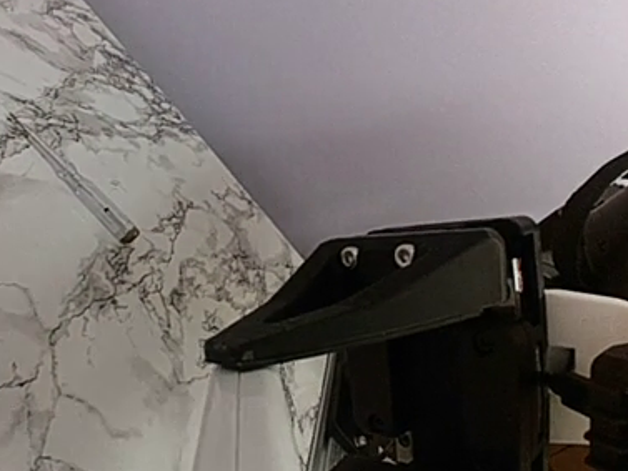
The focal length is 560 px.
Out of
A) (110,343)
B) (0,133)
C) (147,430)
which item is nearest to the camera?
(147,430)

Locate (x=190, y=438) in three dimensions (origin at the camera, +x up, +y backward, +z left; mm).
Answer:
(-123, -320, 74)

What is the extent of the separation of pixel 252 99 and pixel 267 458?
641mm

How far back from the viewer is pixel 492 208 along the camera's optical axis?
70.4cm

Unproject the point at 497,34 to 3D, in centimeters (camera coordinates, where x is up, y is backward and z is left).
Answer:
(24.9, -64.5, -22.9)

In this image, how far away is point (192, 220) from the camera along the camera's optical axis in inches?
20.13

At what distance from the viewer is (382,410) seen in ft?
0.598

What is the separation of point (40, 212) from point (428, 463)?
0.280 m

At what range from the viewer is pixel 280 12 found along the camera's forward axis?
66.4 cm

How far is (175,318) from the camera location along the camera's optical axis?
38.9cm

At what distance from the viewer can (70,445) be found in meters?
0.240

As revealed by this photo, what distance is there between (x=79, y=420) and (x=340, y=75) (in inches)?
21.09

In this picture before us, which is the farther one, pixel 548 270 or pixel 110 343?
pixel 110 343

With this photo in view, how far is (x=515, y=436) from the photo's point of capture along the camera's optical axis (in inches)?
6.03

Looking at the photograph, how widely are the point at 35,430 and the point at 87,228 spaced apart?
0.554 ft

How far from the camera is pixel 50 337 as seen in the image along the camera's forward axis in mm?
274

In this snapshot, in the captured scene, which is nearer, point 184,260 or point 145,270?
point 145,270

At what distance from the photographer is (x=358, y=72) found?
67.5cm

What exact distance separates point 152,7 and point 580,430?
69.3 cm

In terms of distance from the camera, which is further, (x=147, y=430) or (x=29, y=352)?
(x=147, y=430)

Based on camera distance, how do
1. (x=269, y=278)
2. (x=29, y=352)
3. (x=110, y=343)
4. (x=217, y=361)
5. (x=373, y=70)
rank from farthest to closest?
(x=373, y=70), (x=269, y=278), (x=110, y=343), (x=29, y=352), (x=217, y=361)

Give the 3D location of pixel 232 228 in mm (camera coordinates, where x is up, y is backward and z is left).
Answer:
(7, -572, 83)

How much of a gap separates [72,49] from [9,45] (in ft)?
0.342
